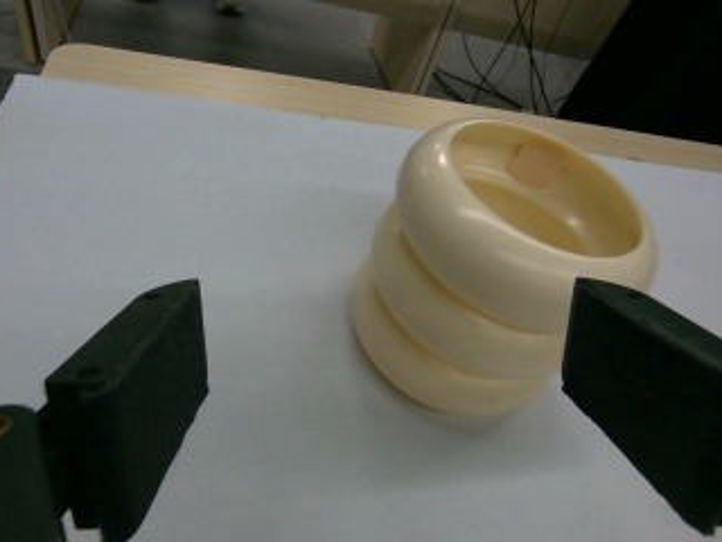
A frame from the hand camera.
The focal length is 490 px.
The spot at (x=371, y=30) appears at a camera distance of 2302 millimetres.
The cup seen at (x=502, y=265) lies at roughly 172 millimetres from the camera.
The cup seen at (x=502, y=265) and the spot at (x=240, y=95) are 389 millimetres apart.
